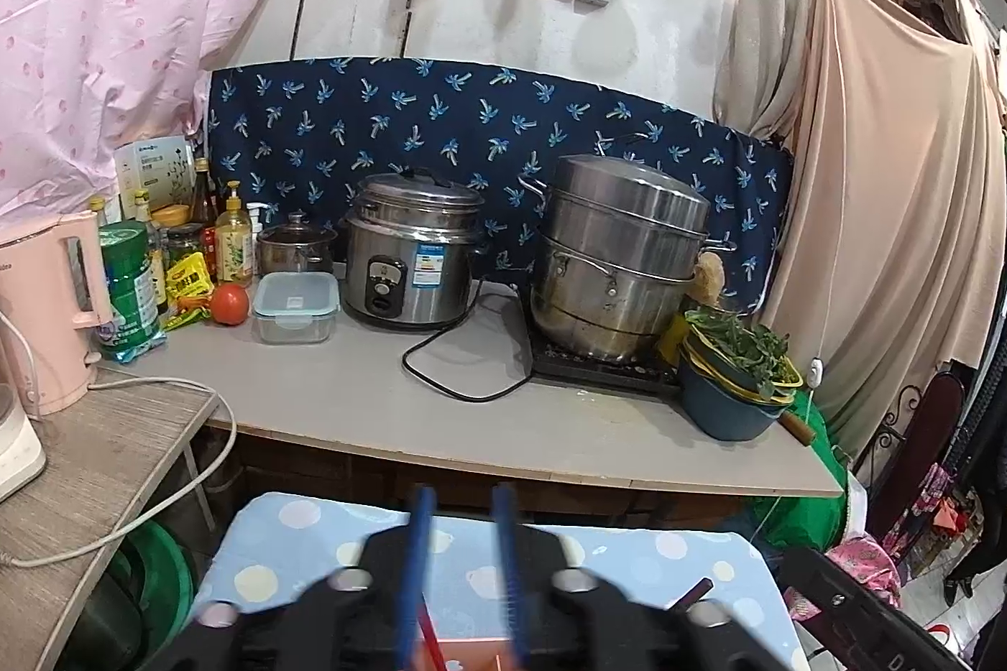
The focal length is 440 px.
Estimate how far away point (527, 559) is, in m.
0.086
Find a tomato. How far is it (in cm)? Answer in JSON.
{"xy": [228, 304], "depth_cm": 70.3}
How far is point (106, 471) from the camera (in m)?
0.363
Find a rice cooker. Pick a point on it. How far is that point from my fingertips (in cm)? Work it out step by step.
Where the fingertips would meet: pixel (462, 494), depth ≈ 13.1 cm
Rice cooker: pixel (415, 233), depth ≈ 70.4 cm
Ahead = object depth − fingertip depth = 70.4 − 13.1 = 57.3 cm
Right of the fingertips ≈ -7.8 cm
Down from the fingertips ≈ -27.8 cm
Distance = √(ahead² + right² + down²) = √(57.3² + (-7.8)² + (-27.8)²) = 64.2 cm
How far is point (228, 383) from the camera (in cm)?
58.7
